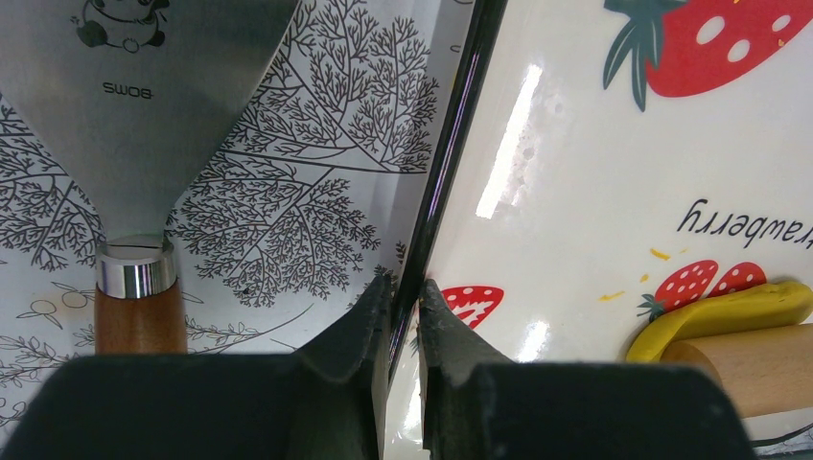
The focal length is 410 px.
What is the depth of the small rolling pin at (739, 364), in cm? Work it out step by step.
True size ≈ 3.9 cm
Edge pixels: (735, 334), (746, 416)
Apparent size = sqrt((746 - 735)^2 + (416 - 334)^2) = 83 px
Distance = focal length * true size / apparent size = 410 * 3.9 / 83 = 19.3 cm
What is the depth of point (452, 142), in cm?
13.1
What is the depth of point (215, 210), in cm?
13.0
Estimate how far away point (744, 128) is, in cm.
15.8
